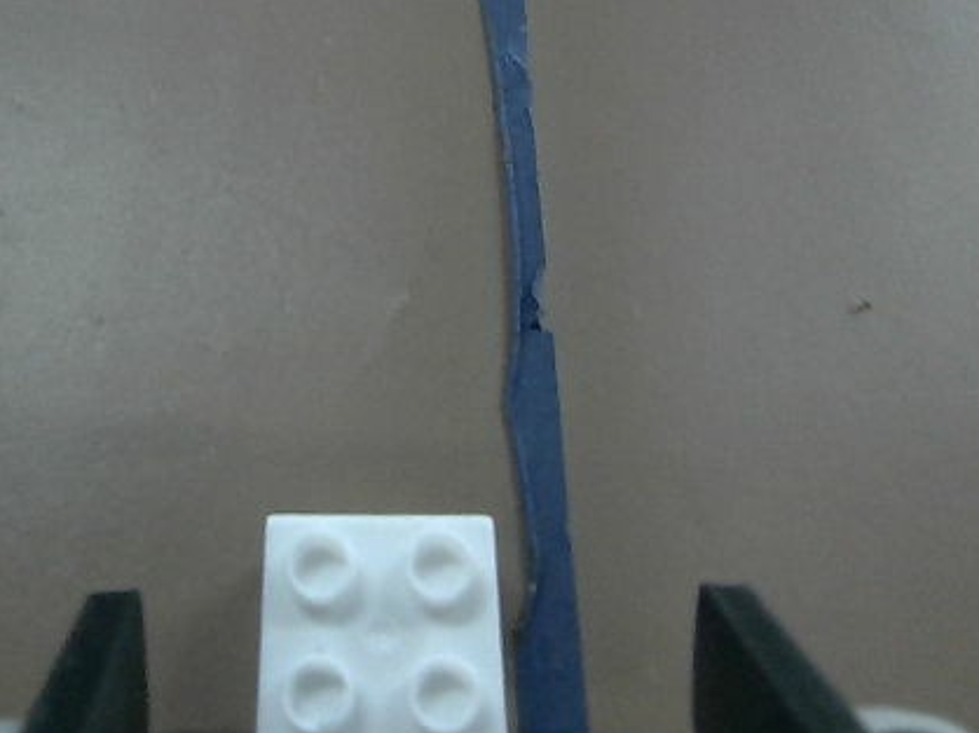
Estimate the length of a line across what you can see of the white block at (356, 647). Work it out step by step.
Actual size: about 3.1 cm
Endpoints: (261, 647), (500, 647)
Size in pixels = 500 - 261 = 239 px
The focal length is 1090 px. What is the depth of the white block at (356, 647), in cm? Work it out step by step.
Depth = focal length * actual size / size in pixels = 1090 * 3.1 / 239 = 14.1 cm
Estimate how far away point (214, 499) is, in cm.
17.3
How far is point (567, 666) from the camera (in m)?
0.161
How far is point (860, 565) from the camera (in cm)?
16.8
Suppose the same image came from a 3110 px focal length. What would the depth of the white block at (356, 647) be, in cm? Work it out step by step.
Depth = focal length * actual size / size in pixels = 3110 * 3.1 / 239 = 40.3 cm
